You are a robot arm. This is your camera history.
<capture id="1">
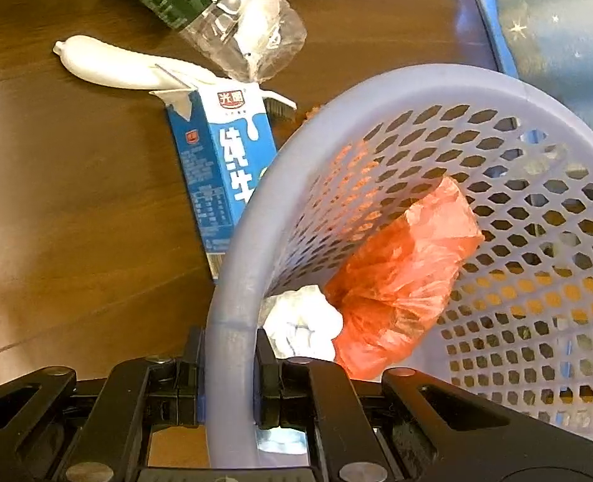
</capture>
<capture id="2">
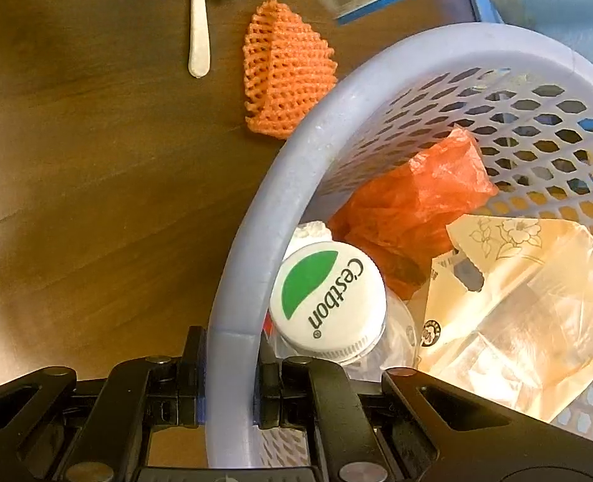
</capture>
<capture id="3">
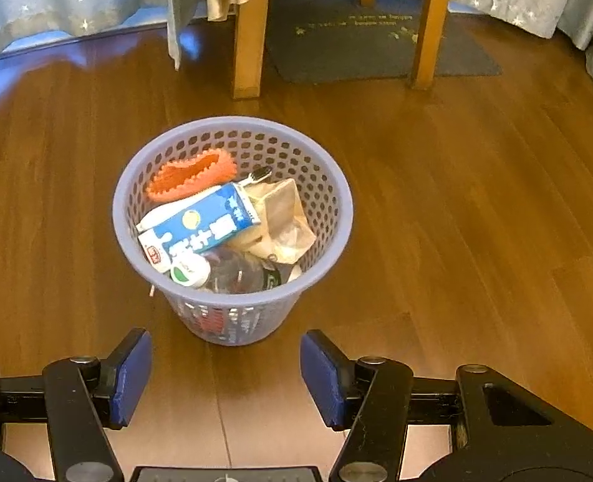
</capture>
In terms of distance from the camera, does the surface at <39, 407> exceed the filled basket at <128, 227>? No
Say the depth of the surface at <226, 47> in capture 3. Approximately 0.954 m
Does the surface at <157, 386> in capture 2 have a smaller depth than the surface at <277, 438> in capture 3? Yes
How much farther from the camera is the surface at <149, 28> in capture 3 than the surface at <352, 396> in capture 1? 0.898 m
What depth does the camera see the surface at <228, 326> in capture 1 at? Approximately 0.108 m
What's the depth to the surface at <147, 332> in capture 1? Approximately 0.266 m
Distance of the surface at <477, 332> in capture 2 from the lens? Approximately 0.145 m
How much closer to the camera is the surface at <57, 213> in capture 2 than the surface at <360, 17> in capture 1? 0.215 m
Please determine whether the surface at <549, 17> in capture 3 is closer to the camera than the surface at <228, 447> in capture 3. No
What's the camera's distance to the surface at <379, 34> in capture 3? Approximately 1.052 m
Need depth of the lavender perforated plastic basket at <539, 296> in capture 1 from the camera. Approximately 0.218 m
